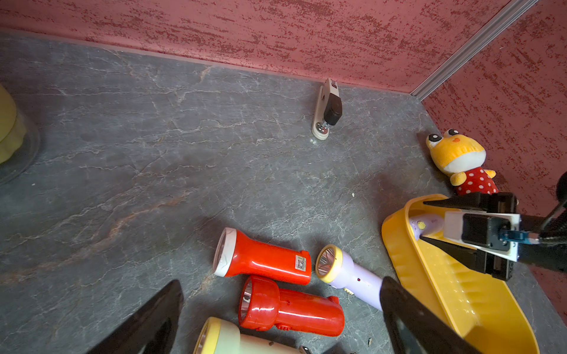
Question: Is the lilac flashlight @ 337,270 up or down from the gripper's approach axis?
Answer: down

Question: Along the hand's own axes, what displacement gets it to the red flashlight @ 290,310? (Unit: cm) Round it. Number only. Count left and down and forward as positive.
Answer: (-1, 13, 7)

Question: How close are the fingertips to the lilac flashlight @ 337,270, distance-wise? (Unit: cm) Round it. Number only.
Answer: 18

